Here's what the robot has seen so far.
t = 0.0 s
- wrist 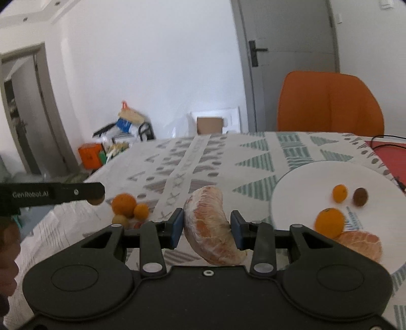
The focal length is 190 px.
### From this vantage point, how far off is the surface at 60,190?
12.6 centimeters

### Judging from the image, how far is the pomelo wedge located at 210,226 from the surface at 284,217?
12.1 centimeters

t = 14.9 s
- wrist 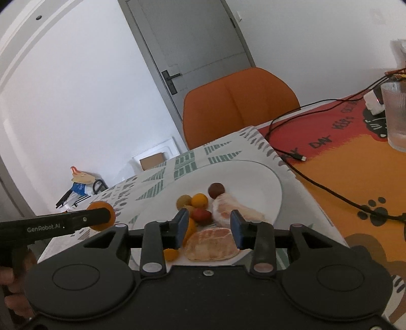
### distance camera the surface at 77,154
171.7 centimeters

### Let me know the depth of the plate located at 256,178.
25.0 centimeters

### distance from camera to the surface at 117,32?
126.9 centimeters

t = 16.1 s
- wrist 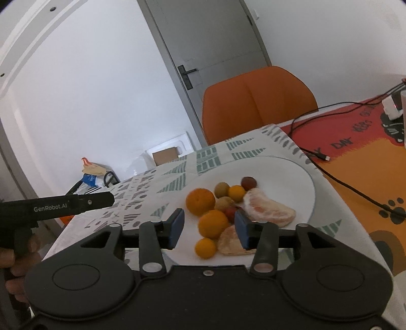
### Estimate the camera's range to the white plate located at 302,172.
22.3 centimeters

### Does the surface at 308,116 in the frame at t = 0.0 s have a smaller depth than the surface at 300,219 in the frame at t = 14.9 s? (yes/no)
no

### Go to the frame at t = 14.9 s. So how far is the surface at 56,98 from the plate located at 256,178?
218.9 centimeters

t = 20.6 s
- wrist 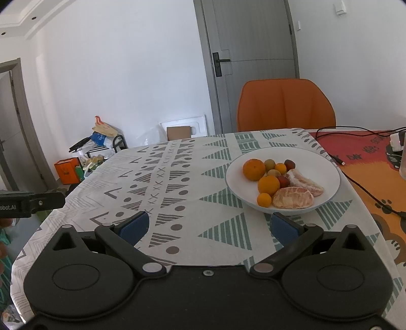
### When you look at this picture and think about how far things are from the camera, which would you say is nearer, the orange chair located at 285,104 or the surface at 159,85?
the orange chair located at 285,104

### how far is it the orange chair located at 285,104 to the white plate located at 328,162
59.1 centimeters

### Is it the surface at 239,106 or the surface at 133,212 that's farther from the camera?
the surface at 239,106

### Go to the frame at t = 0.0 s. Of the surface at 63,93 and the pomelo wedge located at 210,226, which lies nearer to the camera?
the pomelo wedge located at 210,226

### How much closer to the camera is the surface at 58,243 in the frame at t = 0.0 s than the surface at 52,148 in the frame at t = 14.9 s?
141.1 centimeters

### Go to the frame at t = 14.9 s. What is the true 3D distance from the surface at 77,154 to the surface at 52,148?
39.8 centimeters

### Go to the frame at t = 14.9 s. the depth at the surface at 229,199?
25.3 centimeters

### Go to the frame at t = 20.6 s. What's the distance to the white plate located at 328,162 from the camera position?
31.3 centimeters

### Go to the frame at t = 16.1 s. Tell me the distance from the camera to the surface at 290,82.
66.7 centimeters

